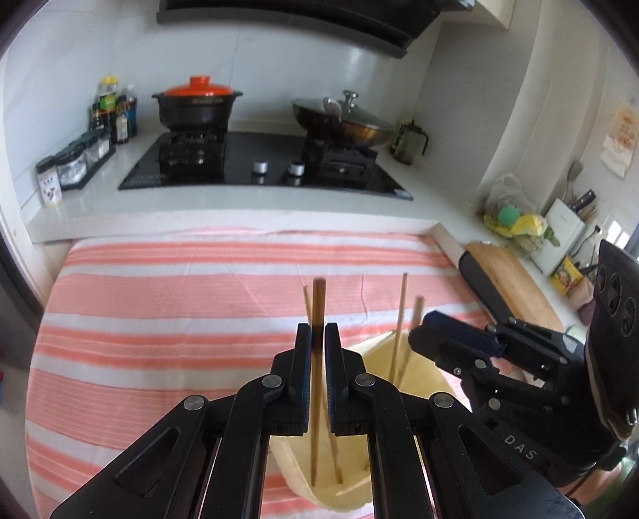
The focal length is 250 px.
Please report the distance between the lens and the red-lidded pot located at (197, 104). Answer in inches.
18.3 inches
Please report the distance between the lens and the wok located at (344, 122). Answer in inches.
21.9 inches
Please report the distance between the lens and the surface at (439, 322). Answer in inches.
5.6 inches
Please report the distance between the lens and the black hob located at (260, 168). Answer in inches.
21.3 inches
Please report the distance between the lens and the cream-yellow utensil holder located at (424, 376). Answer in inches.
8.4 inches
